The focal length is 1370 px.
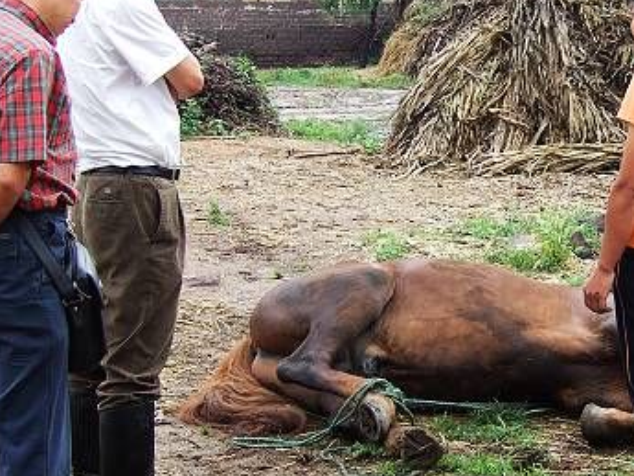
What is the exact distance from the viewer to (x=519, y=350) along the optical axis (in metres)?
5.74

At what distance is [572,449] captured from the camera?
5397 millimetres

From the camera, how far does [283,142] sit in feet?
57.1

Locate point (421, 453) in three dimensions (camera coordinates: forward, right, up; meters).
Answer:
(5.02, 0.38, -0.79)

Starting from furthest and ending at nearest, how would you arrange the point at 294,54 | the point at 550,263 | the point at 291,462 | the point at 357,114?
the point at 294,54, the point at 357,114, the point at 550,263, the point at 291,462

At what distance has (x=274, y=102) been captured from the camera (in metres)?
25.0

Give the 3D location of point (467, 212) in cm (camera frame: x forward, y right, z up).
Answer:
(1176, 130, 22)

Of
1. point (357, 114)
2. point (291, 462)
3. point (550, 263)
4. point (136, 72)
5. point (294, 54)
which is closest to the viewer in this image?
point (136, 72)

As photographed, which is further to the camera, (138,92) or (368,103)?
(368,103)

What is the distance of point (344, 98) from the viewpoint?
26.1 metres

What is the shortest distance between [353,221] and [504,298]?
5.34 meters

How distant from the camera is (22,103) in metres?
3.40

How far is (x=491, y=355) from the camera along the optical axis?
18.8 ft

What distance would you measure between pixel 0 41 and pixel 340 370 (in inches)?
104

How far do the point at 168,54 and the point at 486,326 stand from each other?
210cm

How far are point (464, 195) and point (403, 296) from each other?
7.07 meters

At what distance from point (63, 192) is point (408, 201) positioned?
8948 mm

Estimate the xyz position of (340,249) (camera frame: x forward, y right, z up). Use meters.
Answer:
(9.83, 0.17, -0.08)

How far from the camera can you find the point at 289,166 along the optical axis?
581 inches

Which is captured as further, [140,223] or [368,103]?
[368,103]

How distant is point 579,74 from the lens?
15.0m

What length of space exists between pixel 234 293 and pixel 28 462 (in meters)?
4.94

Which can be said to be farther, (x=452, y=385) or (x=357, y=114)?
(x=357, y=114)
